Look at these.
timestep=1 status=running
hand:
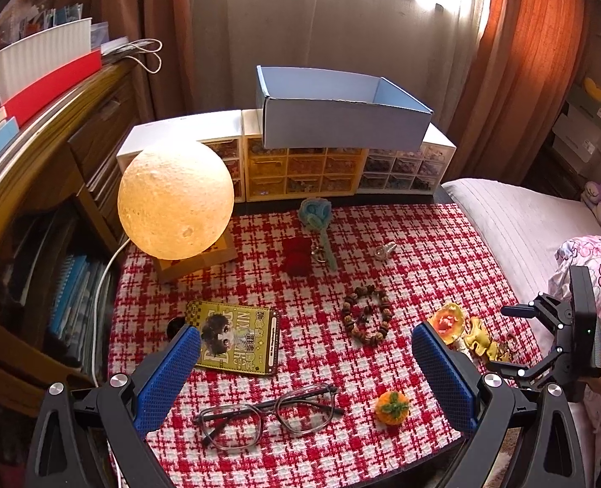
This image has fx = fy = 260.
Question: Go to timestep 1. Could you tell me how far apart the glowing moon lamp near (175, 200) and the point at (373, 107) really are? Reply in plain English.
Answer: My estimate is 9.1 inches.

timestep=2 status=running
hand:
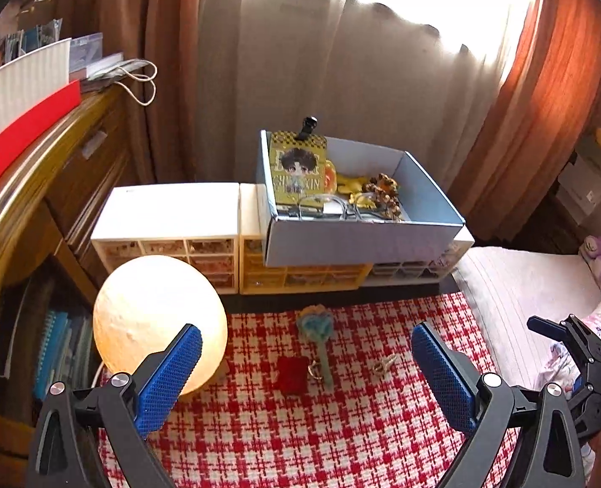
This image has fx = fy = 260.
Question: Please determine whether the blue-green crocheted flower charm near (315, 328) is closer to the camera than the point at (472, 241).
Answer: Yes

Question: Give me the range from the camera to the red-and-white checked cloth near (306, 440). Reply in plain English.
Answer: I'd estimate 8.9 inches.

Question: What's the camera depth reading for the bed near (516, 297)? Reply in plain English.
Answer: Depth: 18.8 inches.

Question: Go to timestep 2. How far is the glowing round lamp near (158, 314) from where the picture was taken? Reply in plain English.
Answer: The depth is 5.8 inches.

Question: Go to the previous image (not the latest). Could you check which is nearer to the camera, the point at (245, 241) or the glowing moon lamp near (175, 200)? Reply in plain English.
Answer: The glowing moon lamp near (175, 200), I think.

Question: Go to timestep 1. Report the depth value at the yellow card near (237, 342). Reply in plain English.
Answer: That's 9.4 inches.

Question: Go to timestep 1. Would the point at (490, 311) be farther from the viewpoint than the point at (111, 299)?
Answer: No

